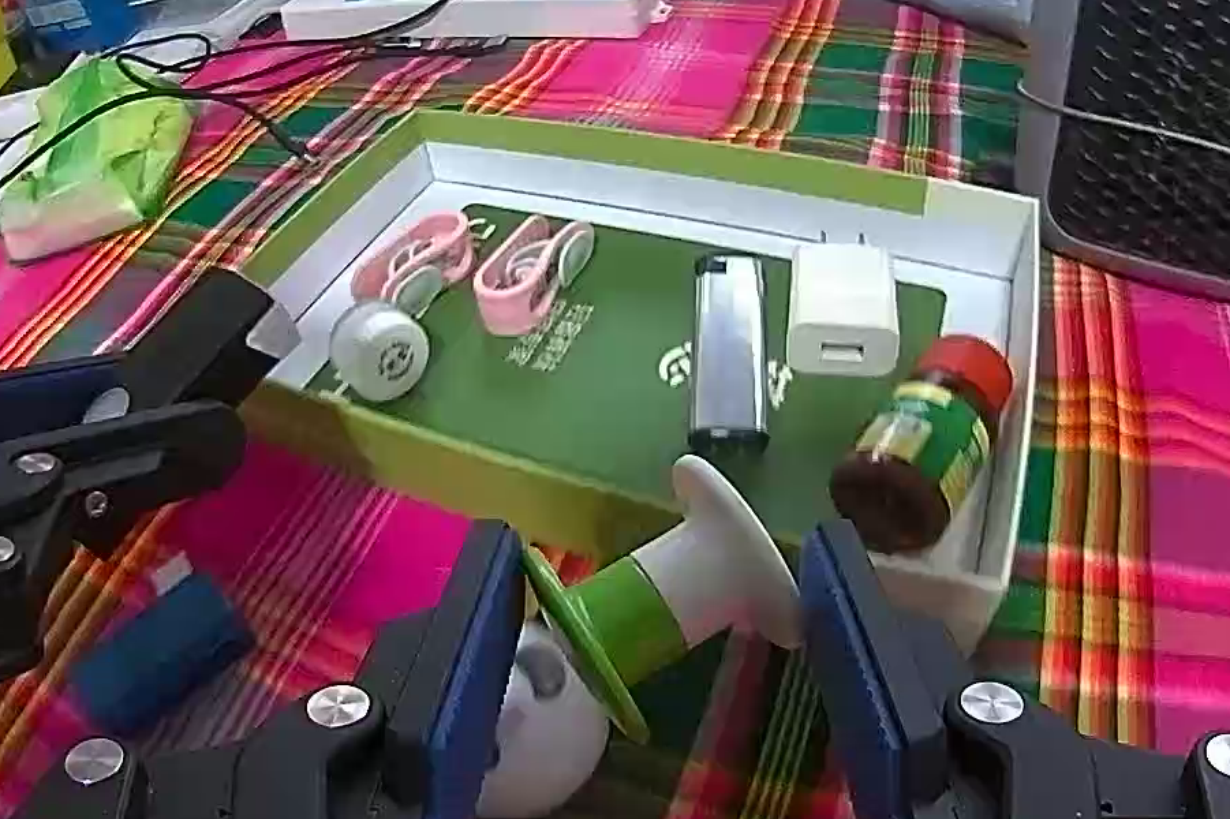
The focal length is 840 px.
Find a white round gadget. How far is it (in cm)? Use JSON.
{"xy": [382, 350], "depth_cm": 23.7}
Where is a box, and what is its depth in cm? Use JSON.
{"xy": [655, 197], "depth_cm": 30.3}
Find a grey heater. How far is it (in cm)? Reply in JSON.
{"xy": [1193, 48], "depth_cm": 20.4}
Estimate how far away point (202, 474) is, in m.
0.145
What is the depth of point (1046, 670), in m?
0.171
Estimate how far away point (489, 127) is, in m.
0.311
